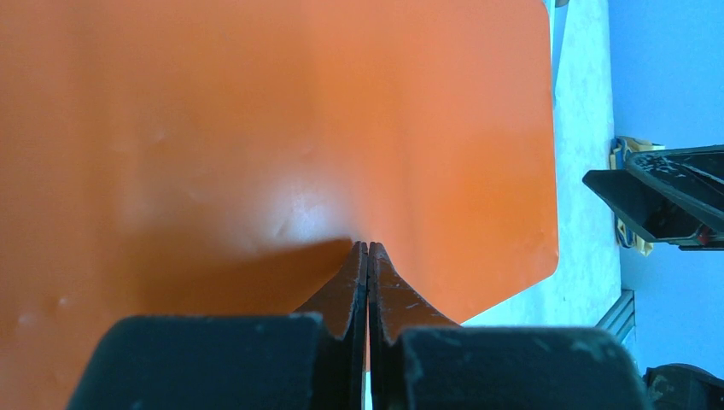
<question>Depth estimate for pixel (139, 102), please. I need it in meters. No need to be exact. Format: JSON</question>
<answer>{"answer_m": 0.10}</answer>
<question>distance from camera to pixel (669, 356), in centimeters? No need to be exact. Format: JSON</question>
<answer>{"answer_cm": 72}</answer>
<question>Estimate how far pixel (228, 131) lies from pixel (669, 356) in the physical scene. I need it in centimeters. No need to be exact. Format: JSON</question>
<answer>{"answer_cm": 93}</answer>
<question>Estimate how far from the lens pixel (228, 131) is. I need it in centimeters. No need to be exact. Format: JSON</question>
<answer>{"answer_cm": 12}</answer>
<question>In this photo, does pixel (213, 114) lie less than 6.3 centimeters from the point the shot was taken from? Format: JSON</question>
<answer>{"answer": false}</answer>
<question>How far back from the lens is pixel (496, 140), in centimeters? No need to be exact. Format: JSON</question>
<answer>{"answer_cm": 22}</answer>
